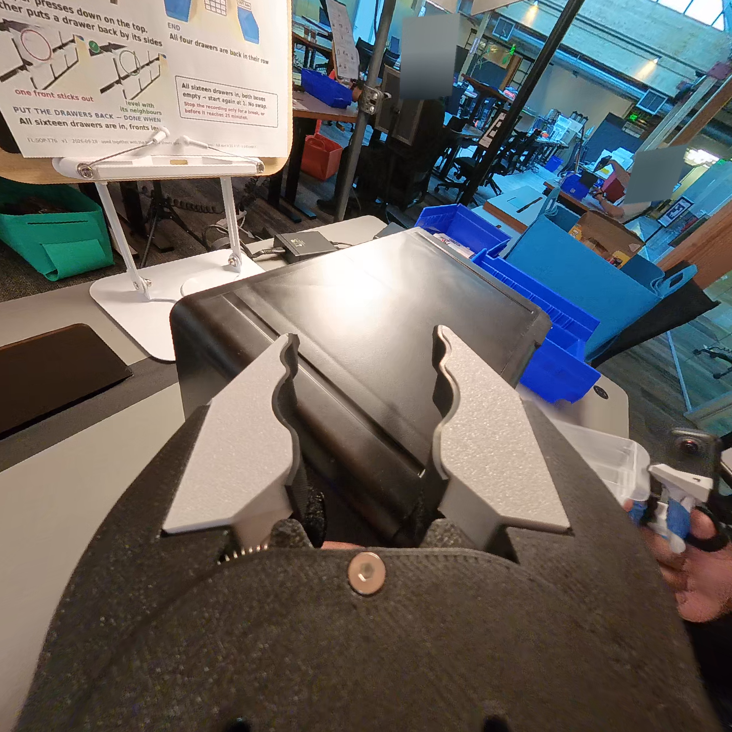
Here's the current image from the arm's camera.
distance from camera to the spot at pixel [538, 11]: 458.2 cm
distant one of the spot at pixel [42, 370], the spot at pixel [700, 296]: the spot at pixel [700, 296]
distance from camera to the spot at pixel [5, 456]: 25.7 cm
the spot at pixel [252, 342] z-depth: 14.8 cm
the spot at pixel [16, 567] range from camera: 22.0 cm
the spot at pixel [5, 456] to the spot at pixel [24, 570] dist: 9.9 cm
